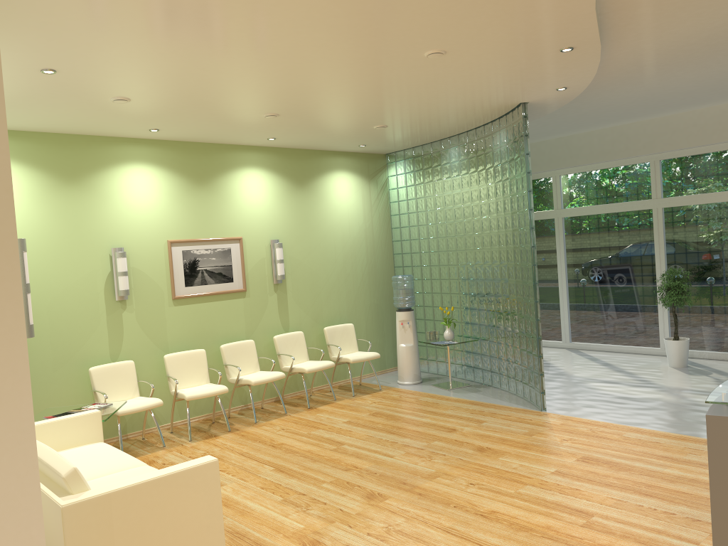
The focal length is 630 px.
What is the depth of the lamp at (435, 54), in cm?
480.6
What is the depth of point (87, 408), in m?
5.821
